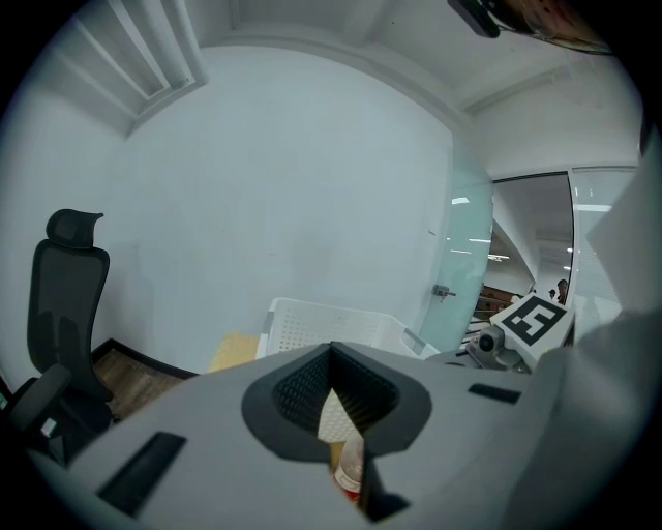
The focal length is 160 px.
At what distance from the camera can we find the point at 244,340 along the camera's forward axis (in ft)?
1.595

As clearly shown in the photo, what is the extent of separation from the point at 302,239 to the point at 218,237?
0.447 metres

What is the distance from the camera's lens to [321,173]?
0.799 metres

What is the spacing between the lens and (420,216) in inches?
40.07

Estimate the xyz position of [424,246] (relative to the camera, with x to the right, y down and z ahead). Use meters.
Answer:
(0.704, -0.131, 1.066)

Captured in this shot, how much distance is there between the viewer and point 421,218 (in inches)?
40.30

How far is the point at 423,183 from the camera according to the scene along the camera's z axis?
989 mm

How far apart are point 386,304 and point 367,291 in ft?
0.644

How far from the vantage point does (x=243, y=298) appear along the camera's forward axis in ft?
2.583

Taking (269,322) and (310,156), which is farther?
(310,156)

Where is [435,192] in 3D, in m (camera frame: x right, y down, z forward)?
(0.829, -0.569, 1.031)

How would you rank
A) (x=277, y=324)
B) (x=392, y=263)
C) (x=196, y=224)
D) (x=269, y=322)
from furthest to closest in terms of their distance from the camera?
(x=392, y=263)
(x=196, y=224)
(x=277, y=324)
(x=269, y=322)

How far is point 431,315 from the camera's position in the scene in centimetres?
108.8

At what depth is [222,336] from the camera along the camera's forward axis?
0.783m

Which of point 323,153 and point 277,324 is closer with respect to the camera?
point 277,324

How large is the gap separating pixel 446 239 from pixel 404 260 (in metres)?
0.435

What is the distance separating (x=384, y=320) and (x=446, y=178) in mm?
1345

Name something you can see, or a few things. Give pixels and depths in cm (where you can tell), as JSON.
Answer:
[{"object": "bottle", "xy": [351, 468]}, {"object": "basket", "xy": [310, 322], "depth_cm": 41.1}, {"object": "glass door", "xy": [460, 260]}]
